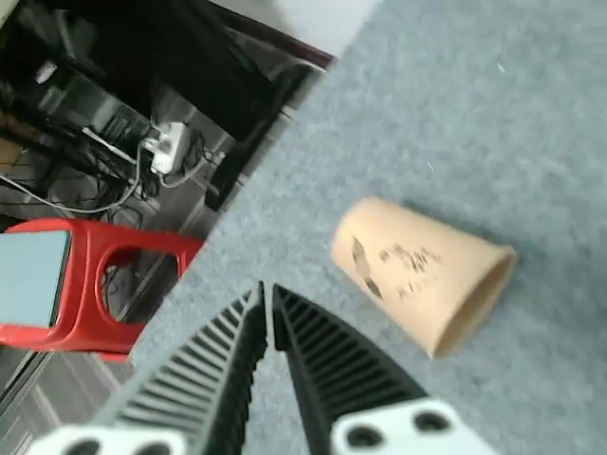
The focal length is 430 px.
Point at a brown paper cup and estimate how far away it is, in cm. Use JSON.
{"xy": [437, 279], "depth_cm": 22.1}
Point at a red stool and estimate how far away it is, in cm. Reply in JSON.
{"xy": [100, 245], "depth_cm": 101.2}
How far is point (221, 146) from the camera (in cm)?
159.9
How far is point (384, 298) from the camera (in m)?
0.25
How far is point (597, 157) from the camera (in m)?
0.26
